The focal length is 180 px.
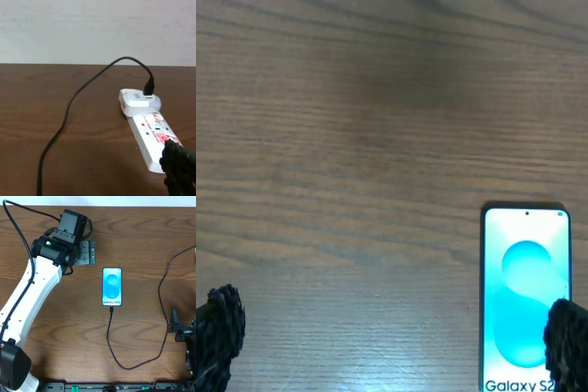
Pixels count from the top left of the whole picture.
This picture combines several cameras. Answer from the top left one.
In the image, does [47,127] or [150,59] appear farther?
[150,59]

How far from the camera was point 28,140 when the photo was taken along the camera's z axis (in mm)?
300

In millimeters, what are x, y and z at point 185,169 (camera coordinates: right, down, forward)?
(38, 31, 83)

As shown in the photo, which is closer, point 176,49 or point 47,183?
point 47,183

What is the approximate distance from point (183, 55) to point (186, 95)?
20.9 cm

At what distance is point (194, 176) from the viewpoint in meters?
0.08

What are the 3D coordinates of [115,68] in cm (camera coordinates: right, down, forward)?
(5.5, -9.6, 59.6)

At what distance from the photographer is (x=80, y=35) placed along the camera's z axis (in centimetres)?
55.1

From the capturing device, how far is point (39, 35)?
531mm

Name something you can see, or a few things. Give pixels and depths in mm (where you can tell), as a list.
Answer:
- black cable (66, 116)
- white adapter (136, 99): 348 mm

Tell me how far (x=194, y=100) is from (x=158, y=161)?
26.0 cm

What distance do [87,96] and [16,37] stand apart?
307mm

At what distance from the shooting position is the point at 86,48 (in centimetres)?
57.7

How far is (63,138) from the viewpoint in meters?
0.32

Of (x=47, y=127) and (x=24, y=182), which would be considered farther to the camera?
(x=47, y=127)

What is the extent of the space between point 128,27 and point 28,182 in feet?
1.65

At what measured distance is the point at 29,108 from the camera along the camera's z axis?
1.231ft

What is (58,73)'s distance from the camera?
1.753 feet
